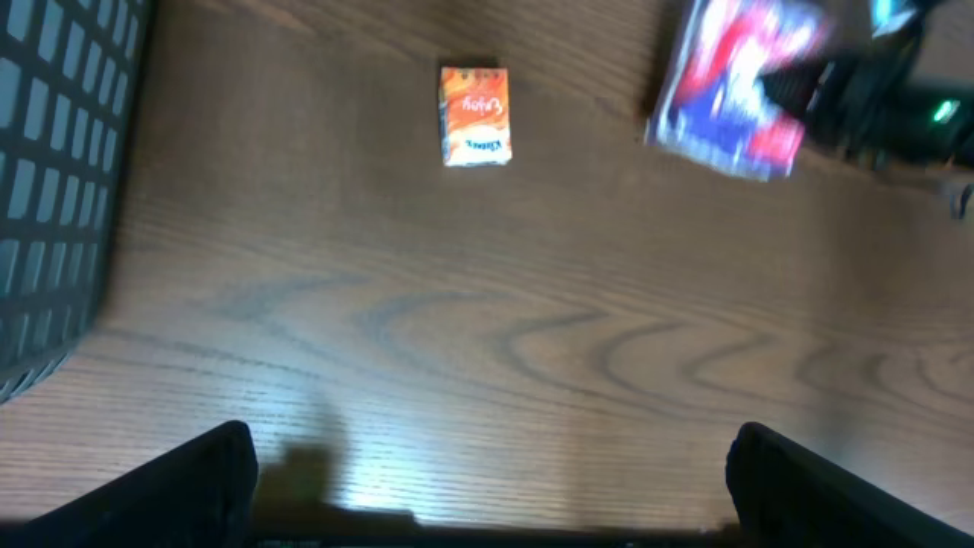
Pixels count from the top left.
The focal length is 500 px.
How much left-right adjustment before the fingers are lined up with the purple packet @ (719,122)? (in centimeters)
right by 20.5
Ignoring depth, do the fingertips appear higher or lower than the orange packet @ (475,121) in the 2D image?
lower
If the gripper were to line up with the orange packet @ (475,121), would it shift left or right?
left
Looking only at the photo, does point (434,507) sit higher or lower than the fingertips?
lower
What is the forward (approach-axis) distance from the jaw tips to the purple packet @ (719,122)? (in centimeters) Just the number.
38.5
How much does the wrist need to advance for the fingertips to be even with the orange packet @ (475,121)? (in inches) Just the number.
13.1
